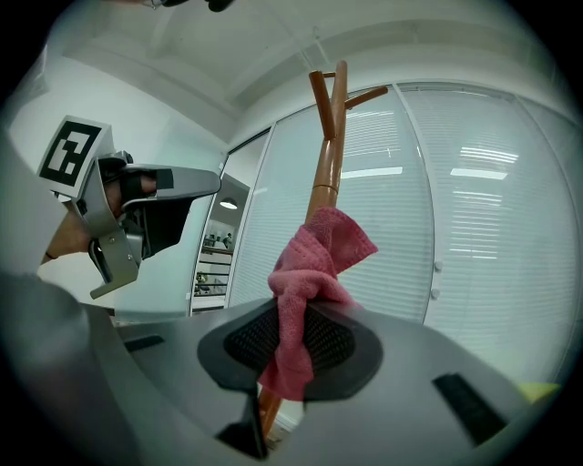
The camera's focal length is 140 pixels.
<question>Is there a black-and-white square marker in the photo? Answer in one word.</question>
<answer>Yes</answer>
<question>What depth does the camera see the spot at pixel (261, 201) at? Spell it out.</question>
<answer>eighty-nine centimetres</answer>
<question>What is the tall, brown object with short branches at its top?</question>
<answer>A wooden coat rack</answer>
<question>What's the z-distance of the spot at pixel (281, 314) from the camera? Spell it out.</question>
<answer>nine centimetres</answer>
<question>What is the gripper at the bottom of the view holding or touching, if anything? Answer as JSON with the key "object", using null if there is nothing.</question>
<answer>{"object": "pink cloth"}</answer>
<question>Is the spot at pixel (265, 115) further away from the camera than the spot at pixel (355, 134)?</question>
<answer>yes</answer>
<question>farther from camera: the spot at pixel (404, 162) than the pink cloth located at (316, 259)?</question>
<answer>yes</answer>
